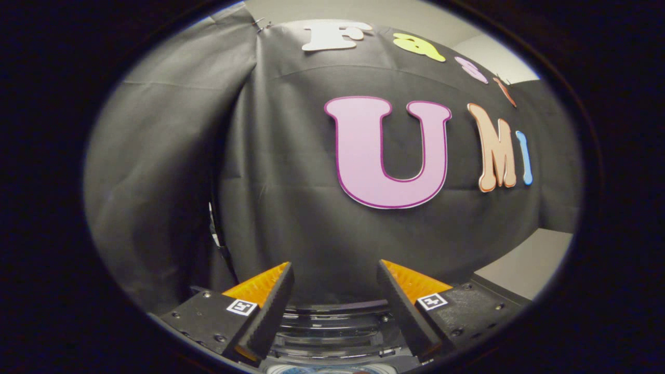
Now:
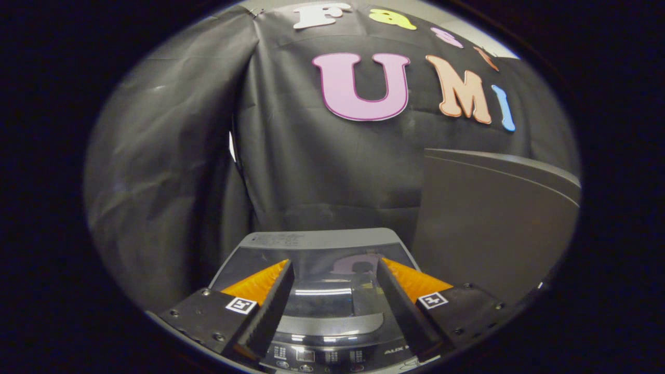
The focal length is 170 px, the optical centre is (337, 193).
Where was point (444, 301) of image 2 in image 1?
on the gripper
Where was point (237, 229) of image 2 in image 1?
hidden
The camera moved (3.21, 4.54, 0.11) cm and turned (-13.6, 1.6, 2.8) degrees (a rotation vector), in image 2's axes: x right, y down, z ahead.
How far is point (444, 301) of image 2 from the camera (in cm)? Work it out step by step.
In image 1: it moves with the camera, so can't triangulate
Depth by eye ≈ 5.5 cm
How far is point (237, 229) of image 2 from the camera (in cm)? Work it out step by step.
In image 1: hidden, so can't triangulate
Depth by eye ≈ 40.2 cm
